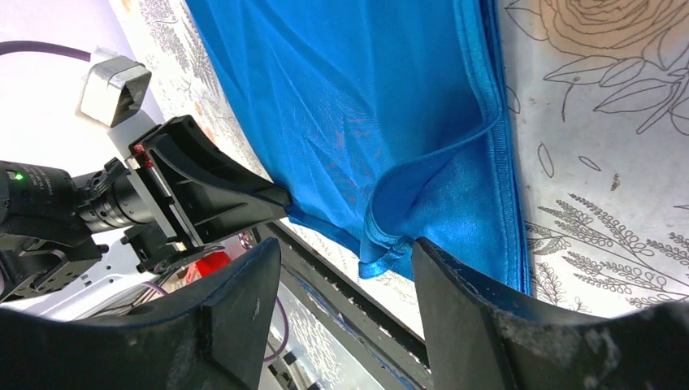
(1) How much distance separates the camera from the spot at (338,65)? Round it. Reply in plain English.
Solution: The distance between the lens and the spot at (338,65) is 18 centimetres.
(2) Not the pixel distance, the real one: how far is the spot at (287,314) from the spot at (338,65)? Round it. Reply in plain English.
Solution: The direct distance between the spot at (287,314) and the spot at (338,65) works out to 56 centimetres.
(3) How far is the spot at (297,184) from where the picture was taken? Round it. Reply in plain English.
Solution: The camera sees the spot at (297,184) at a depth of 29 centimetres.
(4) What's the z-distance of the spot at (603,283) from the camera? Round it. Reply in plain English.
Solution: The photo places the spot at (603,283) at a depth of 13 centimetres.
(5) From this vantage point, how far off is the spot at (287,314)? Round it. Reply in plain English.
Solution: Along the camera's viewing axis, the spot at (287,314) is 66 centimetres out.
